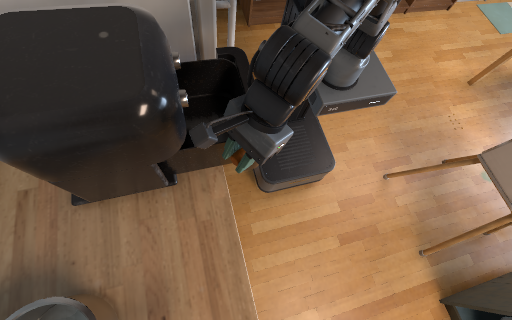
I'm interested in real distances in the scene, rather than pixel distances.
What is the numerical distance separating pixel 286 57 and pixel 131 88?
22.5 cm

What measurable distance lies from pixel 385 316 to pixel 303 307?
47.7 centimetres

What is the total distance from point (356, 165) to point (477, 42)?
2058mm

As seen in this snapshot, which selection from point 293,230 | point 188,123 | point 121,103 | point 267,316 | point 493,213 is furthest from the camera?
point 493,213

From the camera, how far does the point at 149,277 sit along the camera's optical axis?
0.53 metres

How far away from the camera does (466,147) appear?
6.324 ft

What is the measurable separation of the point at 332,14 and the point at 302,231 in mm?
1378

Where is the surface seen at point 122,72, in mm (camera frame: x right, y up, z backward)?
(-193, 127, -356)

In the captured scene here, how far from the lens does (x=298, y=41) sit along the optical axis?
0.27 metres

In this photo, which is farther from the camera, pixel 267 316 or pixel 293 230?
pixel 293 230

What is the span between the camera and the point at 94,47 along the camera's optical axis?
367mm

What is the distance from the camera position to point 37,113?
1.039ft

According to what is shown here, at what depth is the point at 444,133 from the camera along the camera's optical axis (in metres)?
1.95

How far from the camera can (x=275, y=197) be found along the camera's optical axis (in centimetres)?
157.8

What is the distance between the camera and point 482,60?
235.9 cm

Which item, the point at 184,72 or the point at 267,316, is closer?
the point at 184,72

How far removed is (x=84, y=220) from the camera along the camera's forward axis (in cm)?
55.7

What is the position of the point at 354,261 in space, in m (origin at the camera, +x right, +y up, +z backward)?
(0.595, -0.614, -1.485)

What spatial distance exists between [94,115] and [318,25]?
0.31 metres

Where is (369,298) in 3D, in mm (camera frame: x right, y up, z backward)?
(654, -798, -1416)

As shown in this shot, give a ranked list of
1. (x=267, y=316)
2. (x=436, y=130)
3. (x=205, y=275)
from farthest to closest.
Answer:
1. (x=436, y=130)
2. (x=267, y=316)
3. (x=205, y=275)

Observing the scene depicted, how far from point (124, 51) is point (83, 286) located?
0.47 metres

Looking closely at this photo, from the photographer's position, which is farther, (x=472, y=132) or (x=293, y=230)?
(x=472, y=132)
